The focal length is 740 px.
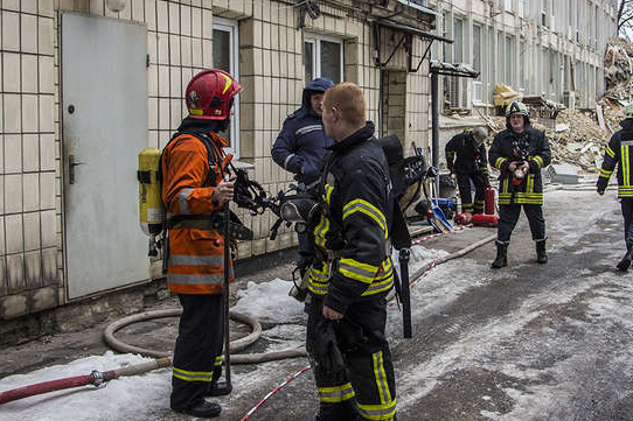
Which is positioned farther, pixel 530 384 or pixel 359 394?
pixel 530 384

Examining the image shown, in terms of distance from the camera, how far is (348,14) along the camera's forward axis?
10456mm

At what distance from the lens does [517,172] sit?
28.7ft

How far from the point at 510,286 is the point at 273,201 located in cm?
418

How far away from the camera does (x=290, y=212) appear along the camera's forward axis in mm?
4261

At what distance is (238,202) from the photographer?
4.63 m

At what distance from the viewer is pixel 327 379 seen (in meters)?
4.11

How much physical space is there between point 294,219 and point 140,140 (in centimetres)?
332

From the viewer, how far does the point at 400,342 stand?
605 centimetres

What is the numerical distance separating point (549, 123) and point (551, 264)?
2015 centimetres

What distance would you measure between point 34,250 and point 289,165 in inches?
88.6

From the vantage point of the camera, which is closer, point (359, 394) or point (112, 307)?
point (359, 394)

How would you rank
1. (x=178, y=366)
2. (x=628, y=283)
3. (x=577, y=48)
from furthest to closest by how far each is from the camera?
(x=577, y=48) → (x=628, y=283) → (x=178, y=366)

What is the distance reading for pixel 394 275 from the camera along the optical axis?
13.7 feet

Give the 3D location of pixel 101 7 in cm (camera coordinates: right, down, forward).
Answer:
(-191, -181, 669)

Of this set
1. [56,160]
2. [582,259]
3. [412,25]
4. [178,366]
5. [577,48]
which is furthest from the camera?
[577,48]

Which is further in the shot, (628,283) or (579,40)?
(579,40)

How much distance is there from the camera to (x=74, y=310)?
6605 mm

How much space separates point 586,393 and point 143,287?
169 inches

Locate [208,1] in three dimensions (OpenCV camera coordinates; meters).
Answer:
(-1.15, -2.23, 7.95)

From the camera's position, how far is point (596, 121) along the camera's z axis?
32667 mm

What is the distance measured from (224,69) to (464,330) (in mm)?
4205

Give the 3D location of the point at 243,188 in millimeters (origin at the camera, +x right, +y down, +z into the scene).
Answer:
(-460, -142, 4753)
